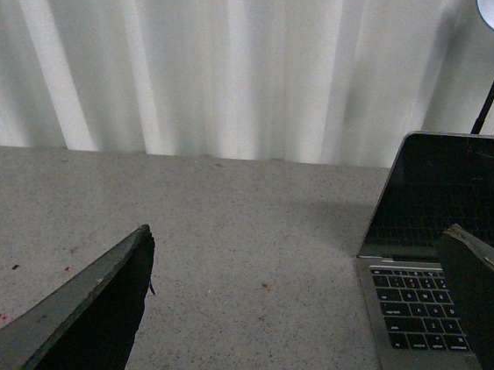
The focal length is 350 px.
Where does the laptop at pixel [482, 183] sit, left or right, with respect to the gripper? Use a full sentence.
The side of the gripper that the laptop at pixel [482, 183] is on is the right.
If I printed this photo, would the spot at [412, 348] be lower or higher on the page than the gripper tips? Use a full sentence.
The spot at [412, 348] is lower in the photo.
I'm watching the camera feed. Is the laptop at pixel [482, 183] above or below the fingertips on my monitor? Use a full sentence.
The laptop at pixel [482, 183] appears above the fingertips in the picture.
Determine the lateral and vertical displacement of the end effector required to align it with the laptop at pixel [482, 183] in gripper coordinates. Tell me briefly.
The gripper should go 20.9cm right and 12.0cm down.
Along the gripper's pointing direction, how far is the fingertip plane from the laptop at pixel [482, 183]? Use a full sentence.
Only counting the approach direction, the laptop at pixel [482, 183] is forward of the fingertip plane by 21.3cm.
